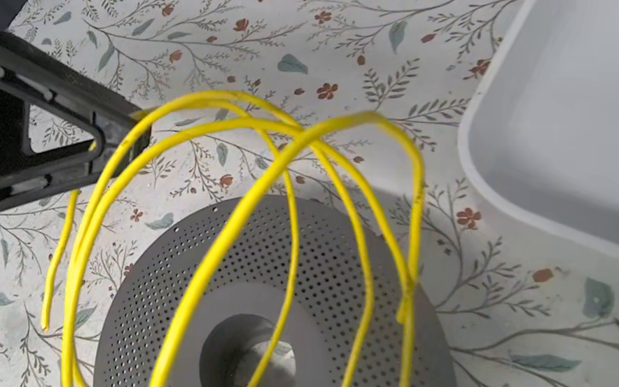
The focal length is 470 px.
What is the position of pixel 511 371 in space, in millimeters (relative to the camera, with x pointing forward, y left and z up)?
(315, -101, -91)

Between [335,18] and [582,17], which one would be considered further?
[335,18]

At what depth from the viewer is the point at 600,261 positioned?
0.283 m

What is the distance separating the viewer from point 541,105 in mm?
377

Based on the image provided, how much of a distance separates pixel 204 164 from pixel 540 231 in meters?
0.242

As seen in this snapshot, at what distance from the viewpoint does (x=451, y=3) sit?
0.436 m

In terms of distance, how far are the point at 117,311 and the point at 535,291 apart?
0.815ft

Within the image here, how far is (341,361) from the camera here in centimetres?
26.3

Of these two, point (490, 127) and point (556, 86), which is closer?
point (490, 127)

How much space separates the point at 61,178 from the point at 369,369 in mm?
181

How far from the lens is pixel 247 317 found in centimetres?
28.8

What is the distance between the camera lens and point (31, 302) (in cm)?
38.4

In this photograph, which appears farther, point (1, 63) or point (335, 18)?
point (335, 18)

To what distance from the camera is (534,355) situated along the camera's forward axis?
1.041ft

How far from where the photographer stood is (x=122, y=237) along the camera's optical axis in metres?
0.398

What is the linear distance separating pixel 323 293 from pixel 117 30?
41.3cm

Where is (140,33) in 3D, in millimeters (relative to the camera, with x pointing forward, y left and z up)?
(513, 194, 176)
